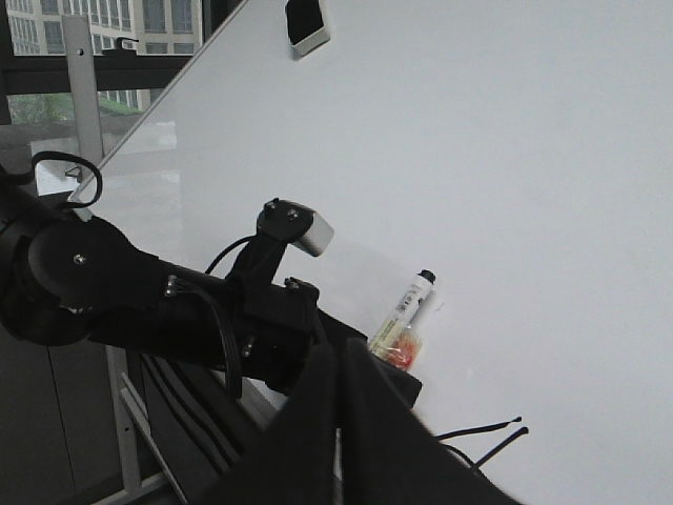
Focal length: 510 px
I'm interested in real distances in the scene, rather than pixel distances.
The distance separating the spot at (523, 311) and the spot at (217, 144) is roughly 49.0 centimetres.
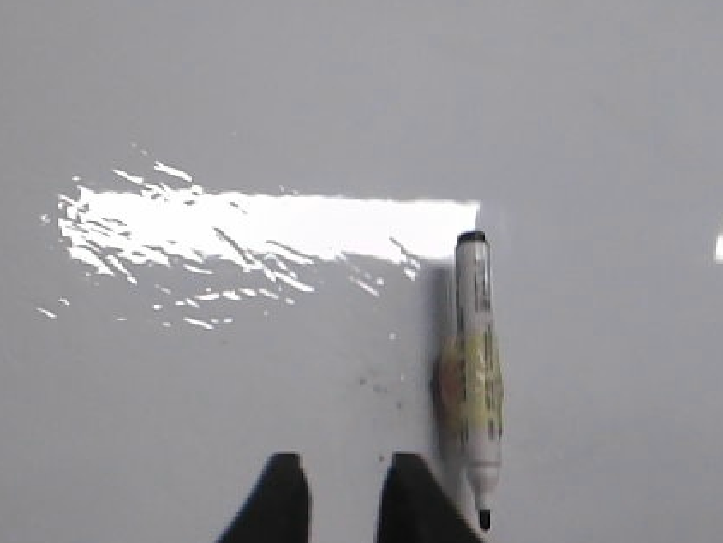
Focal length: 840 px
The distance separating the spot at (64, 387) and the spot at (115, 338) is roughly 2.7 centimetres.
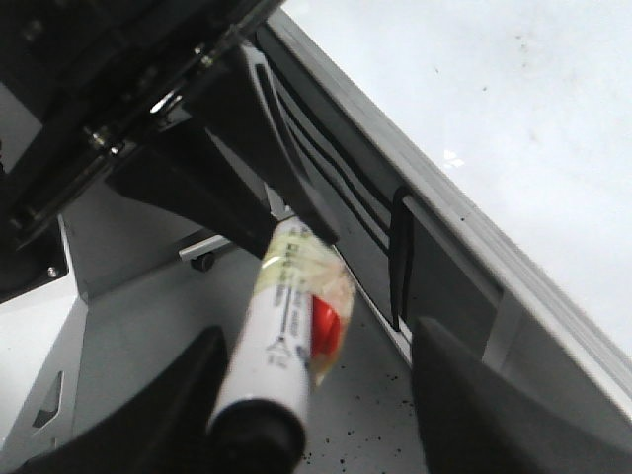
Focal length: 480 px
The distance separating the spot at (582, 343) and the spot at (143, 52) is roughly 22.1 centimetres.
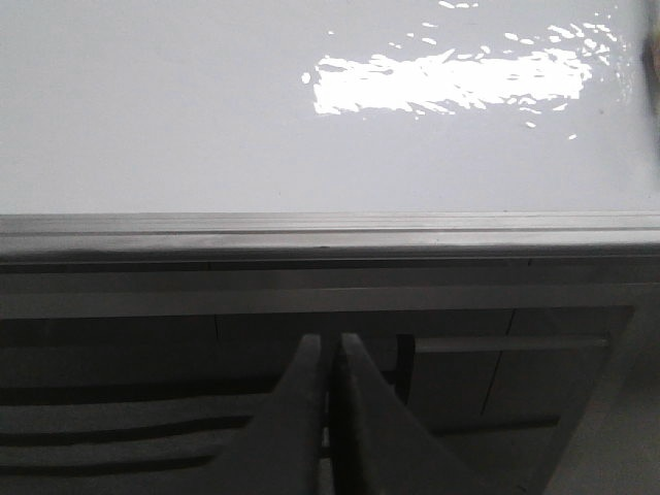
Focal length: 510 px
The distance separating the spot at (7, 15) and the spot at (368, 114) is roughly 18.4 centimetres.
